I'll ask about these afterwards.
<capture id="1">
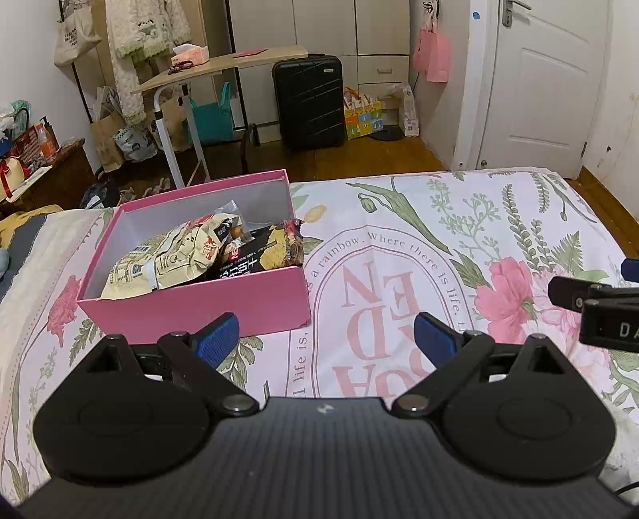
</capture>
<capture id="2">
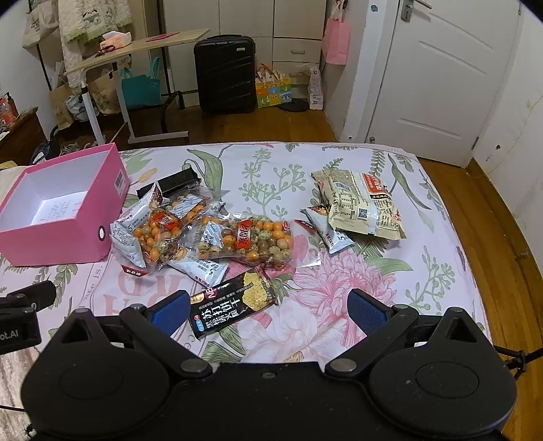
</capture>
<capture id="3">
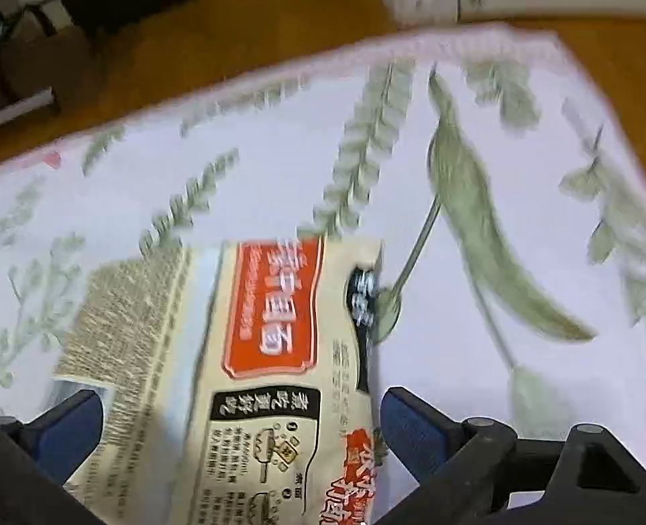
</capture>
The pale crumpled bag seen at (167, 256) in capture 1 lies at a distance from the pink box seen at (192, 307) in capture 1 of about 2.5 in.
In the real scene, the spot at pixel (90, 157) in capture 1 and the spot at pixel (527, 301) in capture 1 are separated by 82.5 in, point to point.
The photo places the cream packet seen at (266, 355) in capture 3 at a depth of 7.0 in.
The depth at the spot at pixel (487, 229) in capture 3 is 9.3 in.
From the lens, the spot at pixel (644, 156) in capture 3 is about 31.5 in away.
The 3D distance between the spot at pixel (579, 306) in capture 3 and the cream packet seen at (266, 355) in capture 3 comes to 5.6 in.
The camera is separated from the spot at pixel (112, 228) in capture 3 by 11.3 in.
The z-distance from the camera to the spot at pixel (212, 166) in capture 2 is 20.3 in.
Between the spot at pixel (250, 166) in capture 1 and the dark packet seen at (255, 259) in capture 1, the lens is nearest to the dark packet seen at (255, 259) in capture 1.
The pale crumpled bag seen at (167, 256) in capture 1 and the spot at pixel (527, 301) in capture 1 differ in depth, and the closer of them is the pale crumpled bag seen at (167, 256) in capture 1.
